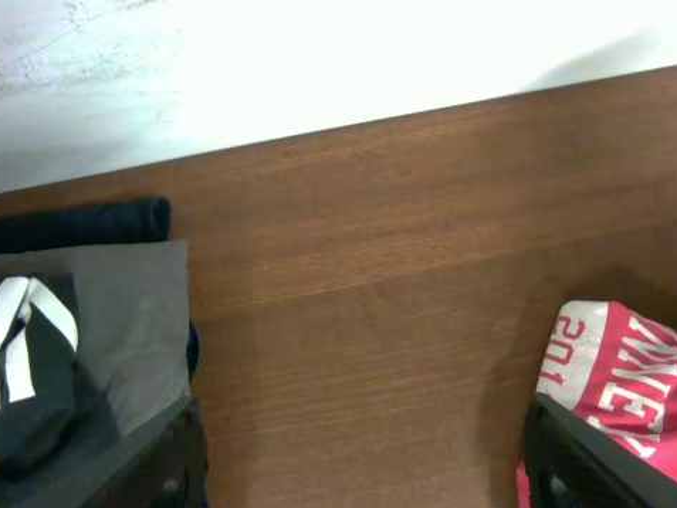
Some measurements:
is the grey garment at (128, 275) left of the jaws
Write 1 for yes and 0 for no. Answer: 1
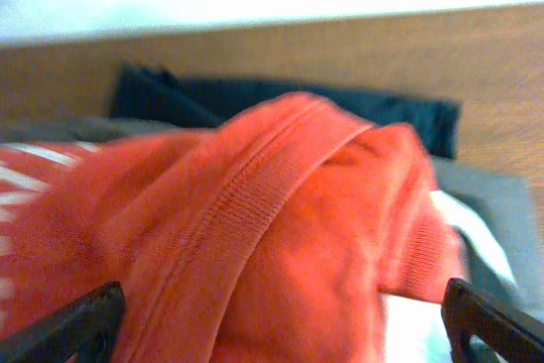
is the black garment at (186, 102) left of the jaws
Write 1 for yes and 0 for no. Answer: 1
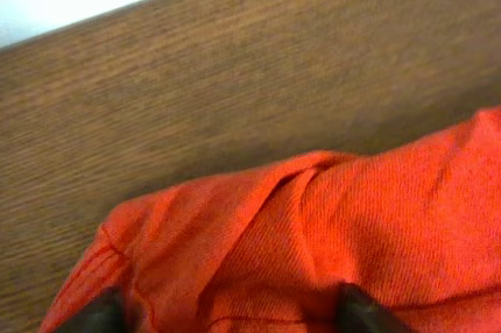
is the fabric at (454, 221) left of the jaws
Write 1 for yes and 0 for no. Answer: 0
